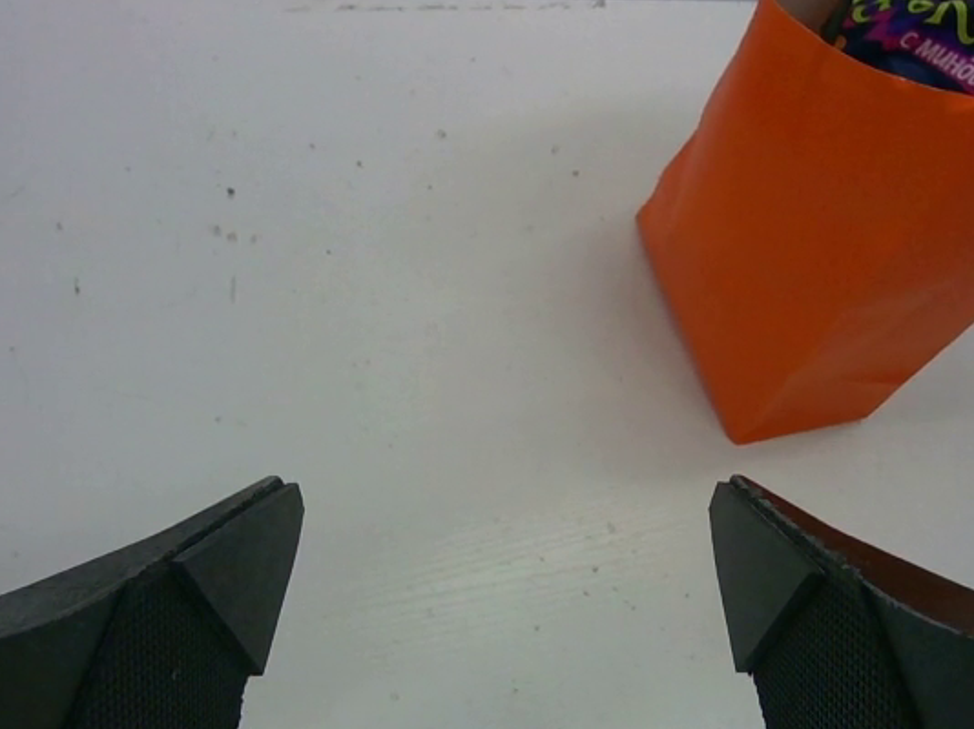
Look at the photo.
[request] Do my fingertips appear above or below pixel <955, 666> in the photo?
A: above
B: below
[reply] A
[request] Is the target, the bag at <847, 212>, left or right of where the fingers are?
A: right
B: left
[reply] A
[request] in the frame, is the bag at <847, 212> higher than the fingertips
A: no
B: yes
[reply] B
